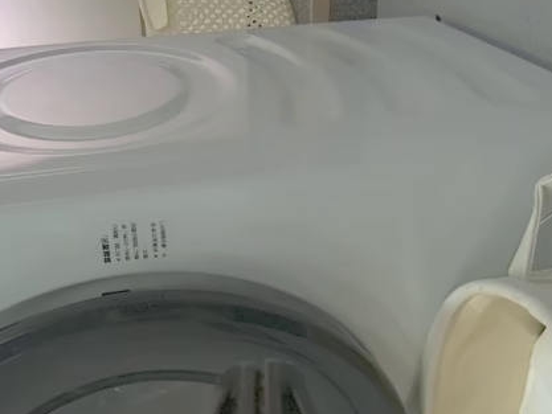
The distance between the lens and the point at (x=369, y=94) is 615 mm.
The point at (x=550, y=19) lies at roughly 751 mm from the camera.
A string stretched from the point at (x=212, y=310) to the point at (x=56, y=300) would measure 114 mm.
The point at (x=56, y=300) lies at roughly 467 mm from the camera.
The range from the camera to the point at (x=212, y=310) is 470 mm.
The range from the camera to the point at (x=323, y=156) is 502 mm.
